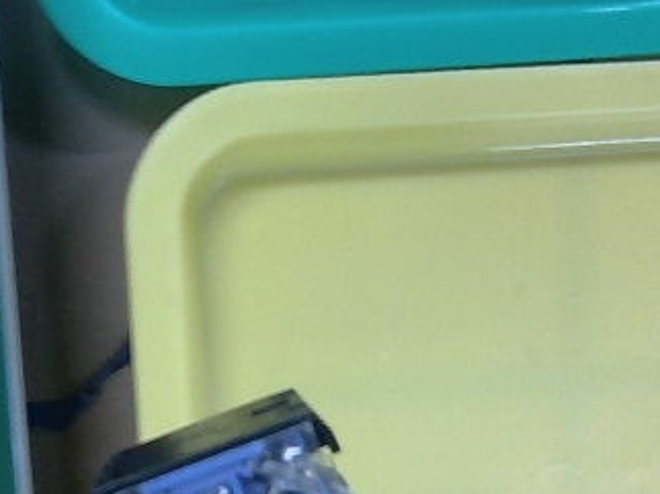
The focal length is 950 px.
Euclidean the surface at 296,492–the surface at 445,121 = 148 mm
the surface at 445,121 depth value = 266 mm
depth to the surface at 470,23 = 266 mm
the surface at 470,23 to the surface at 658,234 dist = 98 mm
